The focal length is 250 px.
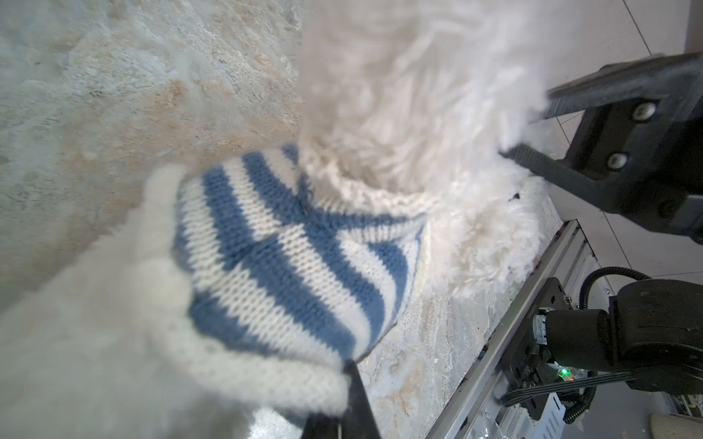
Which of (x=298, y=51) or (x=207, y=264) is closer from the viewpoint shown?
(x=207, y=264)

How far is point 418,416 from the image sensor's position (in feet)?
0.698

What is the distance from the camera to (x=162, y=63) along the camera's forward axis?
18.0cm

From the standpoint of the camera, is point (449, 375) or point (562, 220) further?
point (562, 220)

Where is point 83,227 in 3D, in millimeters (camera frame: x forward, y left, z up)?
(137, 143, 4)

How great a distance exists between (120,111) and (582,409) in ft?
1.883

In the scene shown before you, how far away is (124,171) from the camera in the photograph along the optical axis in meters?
0.153

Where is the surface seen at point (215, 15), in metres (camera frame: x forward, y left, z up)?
(0.212, 0.107, 0.176)

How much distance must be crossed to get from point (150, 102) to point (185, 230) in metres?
0.166

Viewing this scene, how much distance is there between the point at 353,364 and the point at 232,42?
10.10 inches

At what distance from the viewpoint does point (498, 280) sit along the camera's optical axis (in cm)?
12.0

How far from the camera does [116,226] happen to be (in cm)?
14.5

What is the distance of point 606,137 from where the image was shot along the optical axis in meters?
0.130

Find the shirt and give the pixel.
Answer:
(289,273)

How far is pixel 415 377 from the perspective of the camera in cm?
22.0

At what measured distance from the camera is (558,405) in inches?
12.35

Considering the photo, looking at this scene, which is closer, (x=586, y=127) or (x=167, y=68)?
(x=586, y=127)

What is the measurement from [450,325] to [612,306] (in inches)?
7.25
